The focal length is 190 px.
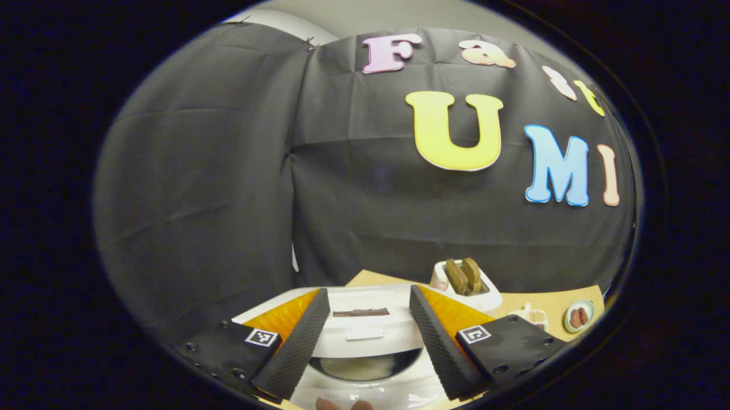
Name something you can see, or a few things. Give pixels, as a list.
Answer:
- cooker (366, 342)

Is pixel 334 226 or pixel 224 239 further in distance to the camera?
pixel 334 226

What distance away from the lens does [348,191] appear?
726 millimetres

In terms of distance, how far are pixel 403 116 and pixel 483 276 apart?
638 mm

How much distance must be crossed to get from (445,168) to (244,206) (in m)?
0.744

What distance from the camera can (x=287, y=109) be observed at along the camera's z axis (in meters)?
0.710

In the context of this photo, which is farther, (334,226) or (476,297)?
(334,226)

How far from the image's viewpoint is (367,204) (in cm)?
70.3

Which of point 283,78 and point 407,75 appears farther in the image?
point 283,78

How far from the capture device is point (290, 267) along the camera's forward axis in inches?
30.11

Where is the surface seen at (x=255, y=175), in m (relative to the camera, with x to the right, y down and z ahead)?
(-0.431, -0.134, 0.629)

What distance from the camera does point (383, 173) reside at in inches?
25.93

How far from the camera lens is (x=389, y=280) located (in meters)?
0.677

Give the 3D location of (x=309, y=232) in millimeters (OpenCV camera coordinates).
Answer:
(-255, 142, 801)

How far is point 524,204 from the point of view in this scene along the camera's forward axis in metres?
0.460

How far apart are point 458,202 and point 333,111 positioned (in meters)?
0.655

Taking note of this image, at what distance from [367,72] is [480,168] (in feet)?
2.183

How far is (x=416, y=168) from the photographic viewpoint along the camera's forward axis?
608 mm
